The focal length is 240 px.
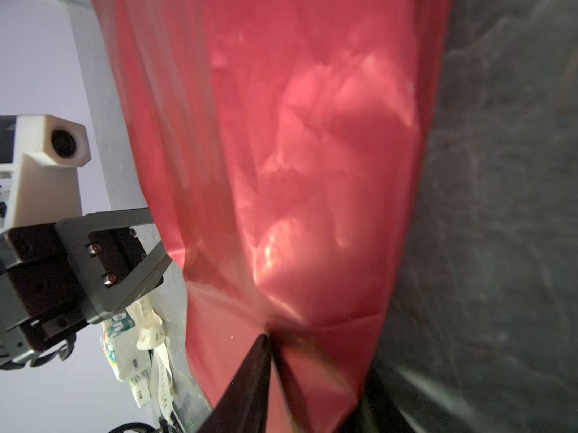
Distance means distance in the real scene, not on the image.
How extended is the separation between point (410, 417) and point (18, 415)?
0.825 meters

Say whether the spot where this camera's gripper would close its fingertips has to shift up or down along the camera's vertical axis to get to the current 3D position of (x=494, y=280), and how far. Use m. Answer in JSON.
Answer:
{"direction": "up", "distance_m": 0.033}

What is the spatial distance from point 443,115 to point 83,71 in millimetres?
650

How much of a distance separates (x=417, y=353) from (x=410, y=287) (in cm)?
2.1

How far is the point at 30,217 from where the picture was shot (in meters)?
0.177

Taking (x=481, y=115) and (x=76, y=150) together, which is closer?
(x=481, y=115)

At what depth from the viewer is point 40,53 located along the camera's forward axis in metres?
0.502

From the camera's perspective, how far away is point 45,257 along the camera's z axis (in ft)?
0.529

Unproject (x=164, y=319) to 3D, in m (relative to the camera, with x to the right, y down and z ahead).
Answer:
(-0.168, 0.131, 0.351)

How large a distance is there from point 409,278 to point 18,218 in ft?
0.769

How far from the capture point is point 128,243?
0.647ft

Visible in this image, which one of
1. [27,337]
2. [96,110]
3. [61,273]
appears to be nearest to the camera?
[27,337]

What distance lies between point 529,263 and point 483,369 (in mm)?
30

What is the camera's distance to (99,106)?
42.4cm

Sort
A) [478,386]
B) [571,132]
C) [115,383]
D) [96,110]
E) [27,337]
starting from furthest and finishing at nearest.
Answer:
[115,383]
[96,110]
[27,337]
[478,386]
[571,132]

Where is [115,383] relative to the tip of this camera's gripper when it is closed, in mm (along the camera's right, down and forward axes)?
(-438, 344, 559)

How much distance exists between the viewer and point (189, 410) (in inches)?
13.53

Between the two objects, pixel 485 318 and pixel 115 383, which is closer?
pixel 485 318

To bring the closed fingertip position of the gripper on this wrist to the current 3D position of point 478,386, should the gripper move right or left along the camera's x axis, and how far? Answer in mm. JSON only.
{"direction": "right", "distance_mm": 45}

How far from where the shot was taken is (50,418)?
1.927ft

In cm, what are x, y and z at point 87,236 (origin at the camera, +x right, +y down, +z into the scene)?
(-13.2, 1.2, 17.0)

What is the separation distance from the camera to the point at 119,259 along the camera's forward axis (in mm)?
184

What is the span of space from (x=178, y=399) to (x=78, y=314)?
293 mm

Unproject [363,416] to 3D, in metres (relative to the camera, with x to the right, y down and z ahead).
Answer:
(0.019, 0.048, 0.062)

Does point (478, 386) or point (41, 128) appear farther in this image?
point (41, 128)

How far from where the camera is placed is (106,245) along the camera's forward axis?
18.0cm

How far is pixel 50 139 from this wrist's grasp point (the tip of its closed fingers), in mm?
212
